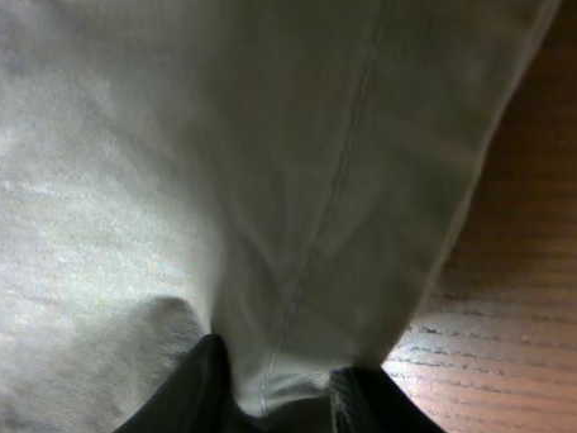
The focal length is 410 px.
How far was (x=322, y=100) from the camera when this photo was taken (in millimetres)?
77

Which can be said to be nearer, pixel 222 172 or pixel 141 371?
pixel 222 172

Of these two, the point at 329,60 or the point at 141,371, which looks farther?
the point at 141,371

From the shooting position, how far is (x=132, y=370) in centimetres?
12.0

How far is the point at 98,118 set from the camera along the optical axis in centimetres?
8.6

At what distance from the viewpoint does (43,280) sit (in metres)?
0.111

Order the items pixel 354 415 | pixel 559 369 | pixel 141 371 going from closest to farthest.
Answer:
1. pixel 354 415
2. pixel 559 369
3. pixel 141 371

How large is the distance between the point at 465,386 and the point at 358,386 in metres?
0.041

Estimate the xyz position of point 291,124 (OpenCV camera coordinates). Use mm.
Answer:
(1, -18, 80)

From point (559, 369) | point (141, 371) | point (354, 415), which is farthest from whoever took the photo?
point (141, 371)

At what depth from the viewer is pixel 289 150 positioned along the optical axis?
8.2 cm

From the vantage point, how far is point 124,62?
0.080 meters

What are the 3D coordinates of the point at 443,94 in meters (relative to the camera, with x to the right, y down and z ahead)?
(0.027, -0.021, 0.072)

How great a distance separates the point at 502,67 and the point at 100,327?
0.378 feet

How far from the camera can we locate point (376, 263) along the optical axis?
0.089m

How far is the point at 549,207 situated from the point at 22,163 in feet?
0.366

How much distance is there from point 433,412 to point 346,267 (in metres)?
0.044

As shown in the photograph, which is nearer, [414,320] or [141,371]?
[414,320]

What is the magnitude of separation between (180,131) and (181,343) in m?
0.058

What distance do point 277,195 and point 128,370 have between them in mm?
76

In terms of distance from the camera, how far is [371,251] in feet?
0.288

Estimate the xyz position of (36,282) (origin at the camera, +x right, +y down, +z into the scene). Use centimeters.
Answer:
(-7.0, 1.8, 11.2)

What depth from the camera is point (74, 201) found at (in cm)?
9.6
